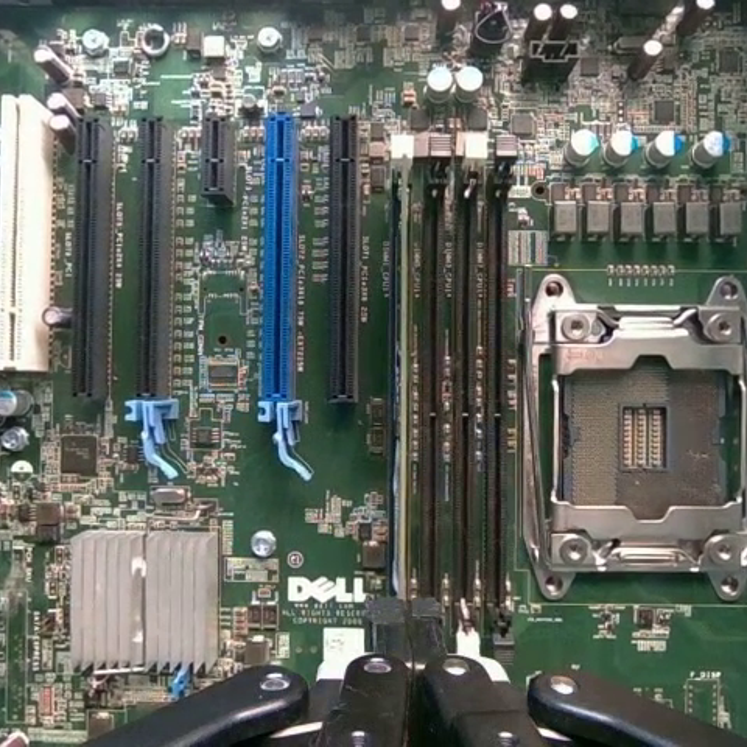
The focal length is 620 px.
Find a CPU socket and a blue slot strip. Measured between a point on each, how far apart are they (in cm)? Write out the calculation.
CPU socket: at (641, 450), depth ≈ 19.6 cm
Blue slot strip: at (280, 408), depth ≈ 18.7 cm
Gap across the image ≈ 11.5 cm
Depth gap = 19.6 - 18.7 = 0.9 cm
Total distance = √(gap across the image² + depth gap²) = √(11.5² + 0.9²) = 11.5 cm
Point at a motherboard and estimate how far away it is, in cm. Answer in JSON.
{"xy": [354, 304], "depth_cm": 19.7}
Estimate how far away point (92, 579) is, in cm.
19.0
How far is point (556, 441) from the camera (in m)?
0.19
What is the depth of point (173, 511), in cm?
20.1
